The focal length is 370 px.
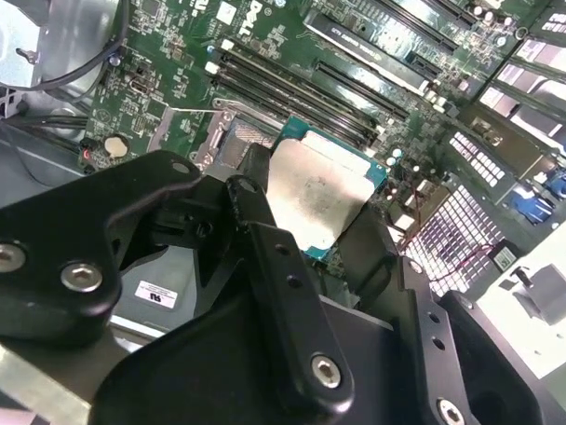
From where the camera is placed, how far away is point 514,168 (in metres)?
0.236

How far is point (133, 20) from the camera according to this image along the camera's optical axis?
28.3 centimetres

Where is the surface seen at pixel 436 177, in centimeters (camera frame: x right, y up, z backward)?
(14.5, 3.3, -34.5)

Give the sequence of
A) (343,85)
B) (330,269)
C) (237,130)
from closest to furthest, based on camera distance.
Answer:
(343,85) < (237,130) < (330,269)

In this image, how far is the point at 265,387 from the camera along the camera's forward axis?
0.063 metres

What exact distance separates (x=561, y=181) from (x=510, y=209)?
0.036 m

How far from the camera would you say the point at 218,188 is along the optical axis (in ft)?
0.377

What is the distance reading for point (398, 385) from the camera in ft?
0.250

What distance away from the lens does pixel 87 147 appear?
1.061ft

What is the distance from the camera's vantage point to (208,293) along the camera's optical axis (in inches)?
3.92

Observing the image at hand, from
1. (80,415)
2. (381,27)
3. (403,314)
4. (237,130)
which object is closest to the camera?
(80,415)

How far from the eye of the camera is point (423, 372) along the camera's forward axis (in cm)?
7.4

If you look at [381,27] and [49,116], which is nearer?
[381,27]

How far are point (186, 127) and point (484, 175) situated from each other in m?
0.245

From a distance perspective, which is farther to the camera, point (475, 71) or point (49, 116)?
point (49, 116)

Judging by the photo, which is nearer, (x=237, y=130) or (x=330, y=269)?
(x=237, y=130)

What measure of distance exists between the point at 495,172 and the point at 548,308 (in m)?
0.124

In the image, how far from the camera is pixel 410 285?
106 millimetres

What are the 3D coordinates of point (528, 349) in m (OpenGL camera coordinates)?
(0.346, -0.192, -0.510)

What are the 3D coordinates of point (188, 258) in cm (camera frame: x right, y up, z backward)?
(-8.5, -4.2, -33.3)

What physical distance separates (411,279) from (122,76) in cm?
29.3

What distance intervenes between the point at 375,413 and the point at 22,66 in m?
0.267
